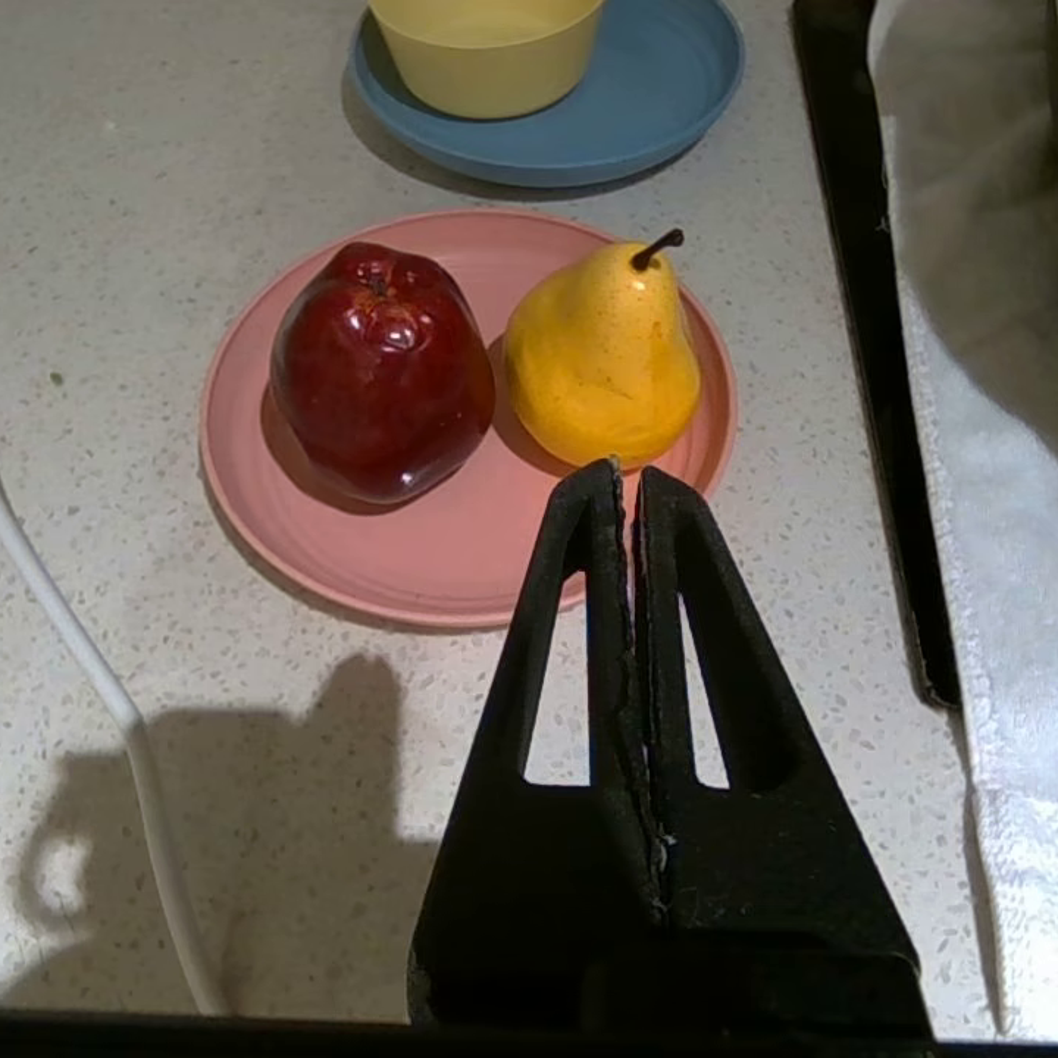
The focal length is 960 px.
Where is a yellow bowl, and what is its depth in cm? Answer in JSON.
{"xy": [491, 56], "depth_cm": 43.2}
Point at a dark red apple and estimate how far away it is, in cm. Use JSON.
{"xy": [379, 350], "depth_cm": 27.8}
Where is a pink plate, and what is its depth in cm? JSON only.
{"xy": [419, 563], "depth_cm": 32.3}
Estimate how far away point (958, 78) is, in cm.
47.0
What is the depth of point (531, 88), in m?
0.451
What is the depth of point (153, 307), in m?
0.390
